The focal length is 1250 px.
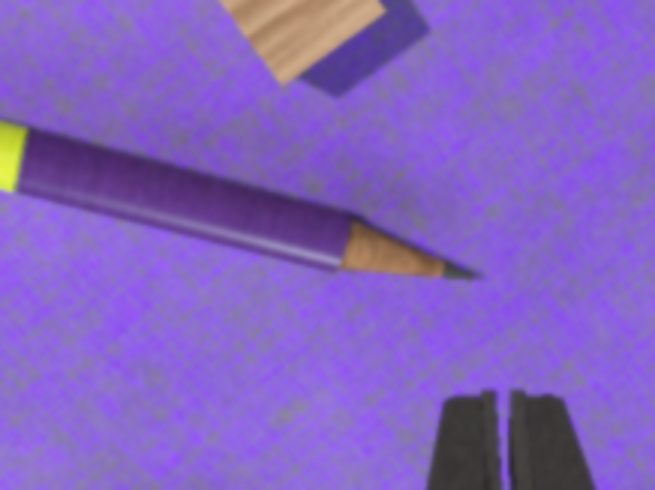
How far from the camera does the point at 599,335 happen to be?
386 millimetres

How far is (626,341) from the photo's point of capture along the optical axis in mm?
388

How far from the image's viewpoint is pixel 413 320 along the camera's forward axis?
0.380 meters

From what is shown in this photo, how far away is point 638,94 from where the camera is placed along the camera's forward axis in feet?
1.201

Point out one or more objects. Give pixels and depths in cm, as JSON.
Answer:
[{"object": "marker", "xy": [184, 202], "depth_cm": 34.6}]

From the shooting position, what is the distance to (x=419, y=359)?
1.258ft

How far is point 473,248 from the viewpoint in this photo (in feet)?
1.230

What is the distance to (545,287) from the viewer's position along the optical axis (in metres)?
0.380

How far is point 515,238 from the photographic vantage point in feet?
1.231
